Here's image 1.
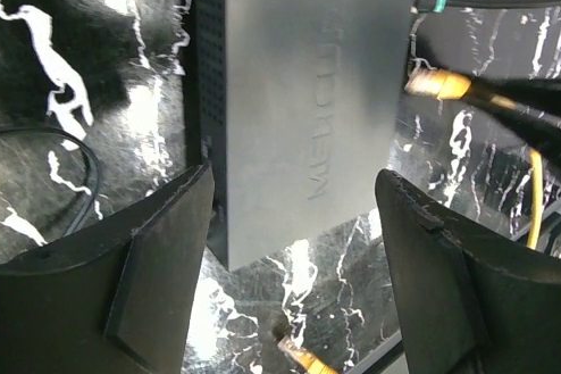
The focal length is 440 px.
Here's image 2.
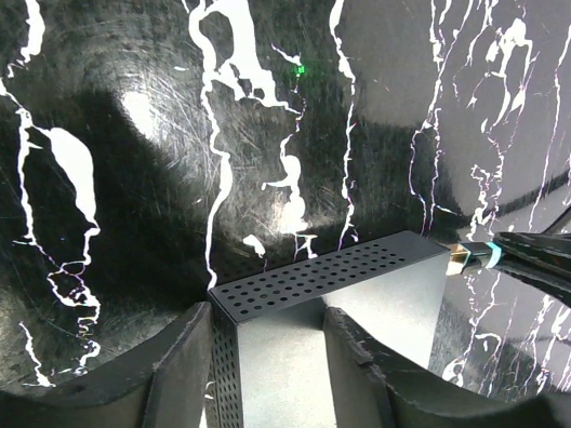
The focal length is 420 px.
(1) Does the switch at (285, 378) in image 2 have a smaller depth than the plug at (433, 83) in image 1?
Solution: yes
